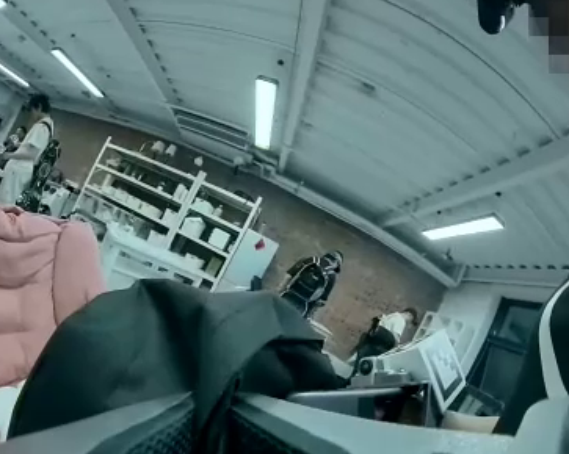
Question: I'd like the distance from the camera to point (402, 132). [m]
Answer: 2.55 m

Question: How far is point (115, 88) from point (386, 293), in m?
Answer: 6.33 m

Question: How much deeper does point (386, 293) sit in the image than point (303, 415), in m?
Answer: 4.32 m

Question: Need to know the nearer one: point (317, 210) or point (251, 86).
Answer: point (251, 86)

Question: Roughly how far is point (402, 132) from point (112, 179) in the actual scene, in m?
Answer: 4.31 m

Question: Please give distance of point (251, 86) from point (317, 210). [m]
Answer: 2.31 m

